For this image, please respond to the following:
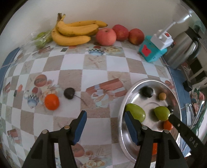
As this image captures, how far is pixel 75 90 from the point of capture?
0.18 metres

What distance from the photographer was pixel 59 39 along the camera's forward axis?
0.20 meters

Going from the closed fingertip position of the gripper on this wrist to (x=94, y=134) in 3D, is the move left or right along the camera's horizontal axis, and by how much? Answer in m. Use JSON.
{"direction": "left", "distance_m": 0.022}

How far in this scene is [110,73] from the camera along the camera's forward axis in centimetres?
21.1

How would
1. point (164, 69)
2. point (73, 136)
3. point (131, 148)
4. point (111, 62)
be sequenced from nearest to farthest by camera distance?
point (73, 136)
point (131, 148)
point (111, 62)
point (164, 69)

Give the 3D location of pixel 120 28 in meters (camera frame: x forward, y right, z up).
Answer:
(0.238, 0.062, 0.247)

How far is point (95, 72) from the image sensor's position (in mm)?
205

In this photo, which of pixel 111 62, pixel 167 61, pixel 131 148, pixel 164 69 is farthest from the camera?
pixel 167 61

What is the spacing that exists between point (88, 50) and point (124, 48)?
0.447 feet

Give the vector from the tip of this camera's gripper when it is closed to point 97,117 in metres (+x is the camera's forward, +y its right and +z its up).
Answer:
(0.036, -0.016, -0.023)

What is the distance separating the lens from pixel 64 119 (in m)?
0.15

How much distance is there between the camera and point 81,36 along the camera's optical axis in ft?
0.71

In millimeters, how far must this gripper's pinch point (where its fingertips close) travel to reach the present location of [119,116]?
33

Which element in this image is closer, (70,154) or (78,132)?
(70,154)

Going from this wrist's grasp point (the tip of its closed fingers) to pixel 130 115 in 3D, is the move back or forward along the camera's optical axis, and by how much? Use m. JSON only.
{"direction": "back", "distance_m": 0.028}

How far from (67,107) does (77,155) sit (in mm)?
114

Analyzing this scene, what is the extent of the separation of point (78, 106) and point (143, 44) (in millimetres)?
302

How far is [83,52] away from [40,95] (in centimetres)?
18.1

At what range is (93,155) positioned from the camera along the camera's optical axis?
0.430ft

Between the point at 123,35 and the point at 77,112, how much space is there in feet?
1.02

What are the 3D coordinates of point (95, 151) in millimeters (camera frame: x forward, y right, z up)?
(136, -19, -133)

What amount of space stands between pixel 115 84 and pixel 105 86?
0.090 feet

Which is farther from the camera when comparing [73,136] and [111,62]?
[111,62]

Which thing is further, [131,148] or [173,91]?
[173,91]

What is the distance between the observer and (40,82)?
6.76 inches

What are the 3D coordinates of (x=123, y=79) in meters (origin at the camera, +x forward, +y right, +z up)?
(0.211, 0.049, 0.031)

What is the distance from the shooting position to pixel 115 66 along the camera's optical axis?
0.22m
